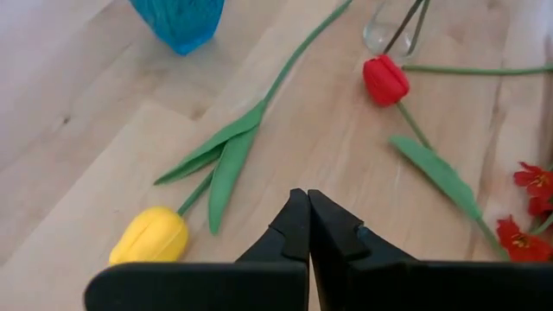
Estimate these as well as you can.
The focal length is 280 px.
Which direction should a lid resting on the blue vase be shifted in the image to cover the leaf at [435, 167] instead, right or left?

right

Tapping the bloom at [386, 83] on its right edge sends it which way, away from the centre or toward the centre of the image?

toward the centre

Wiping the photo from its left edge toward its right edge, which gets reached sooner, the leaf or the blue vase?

the blue vase

